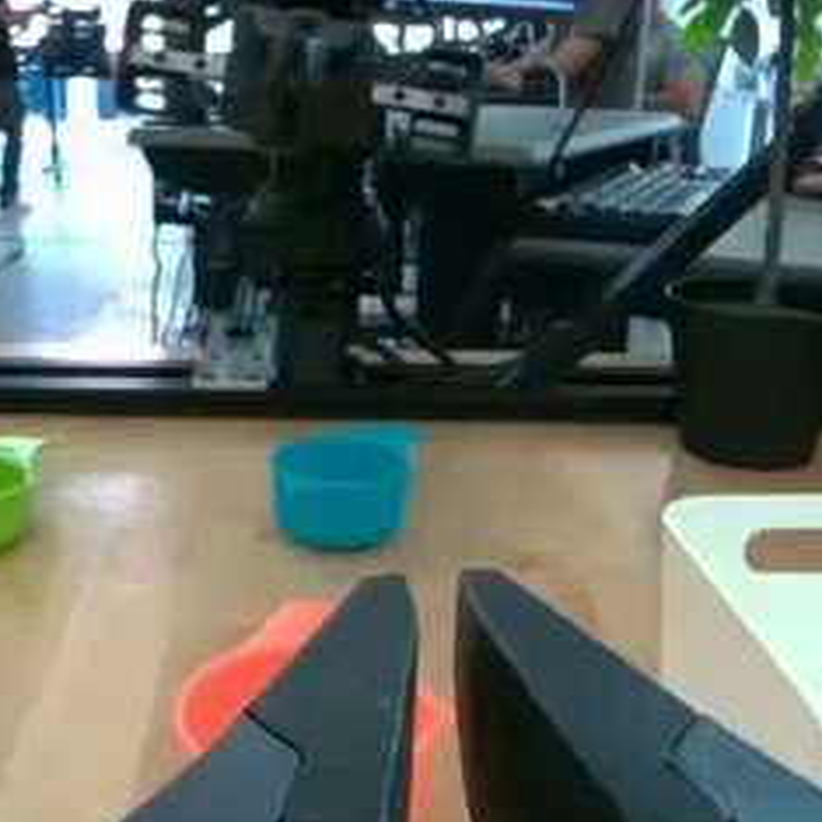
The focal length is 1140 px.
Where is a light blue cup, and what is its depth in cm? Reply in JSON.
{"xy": [348, 466], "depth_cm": 59.7}
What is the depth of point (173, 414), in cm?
75.2
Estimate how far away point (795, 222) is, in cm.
75.8
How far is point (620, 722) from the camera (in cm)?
7.3
